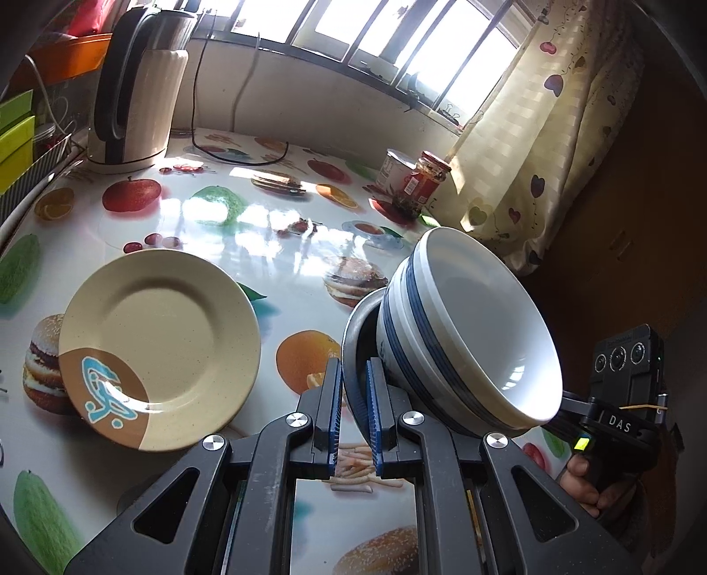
- distance to the spot at pixel (384, 151) minus distance to the spot at pixel (360, 227): 24cm
- excess range of the spot at pixel (191, 121) relative to the spot at pixel (368, 277): 8cm
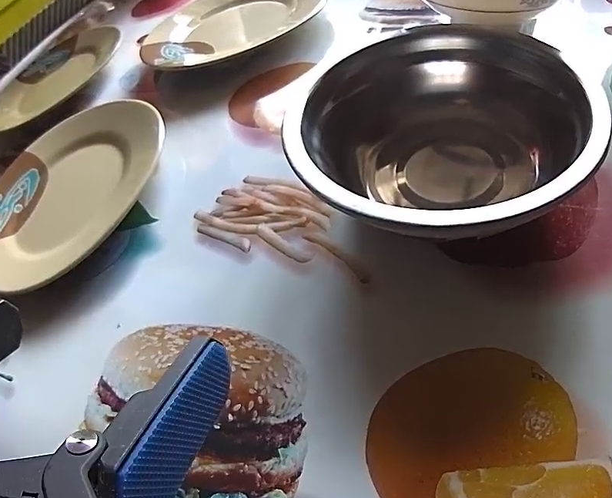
- distance to the spot at pixel (424, 73) minus distance to the spot at pixel (536, 490): 10cm
- excess range of the spot at pixel (240, 75) relative to the spot at pixel (372, 264): 11cm
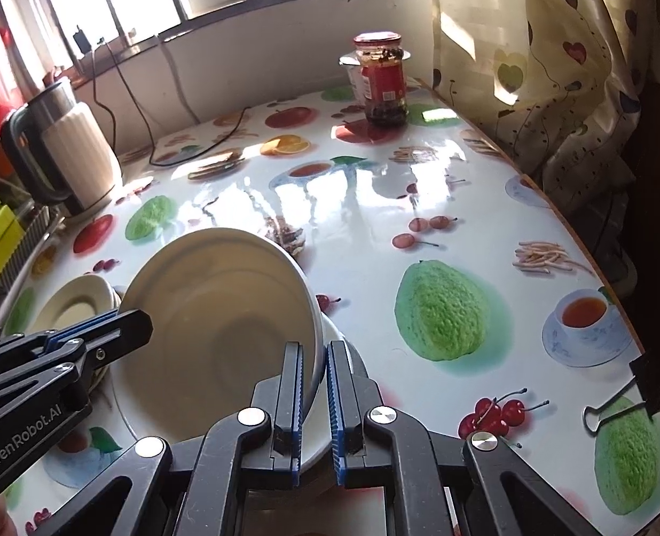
- distance to the spot at pixel (473, 166) minus distance to the spot at pixel (299, 387): 25cm
- excess range of the spot at pixel (78, 117) relative to the spot at pixel (545, 227): 10cm
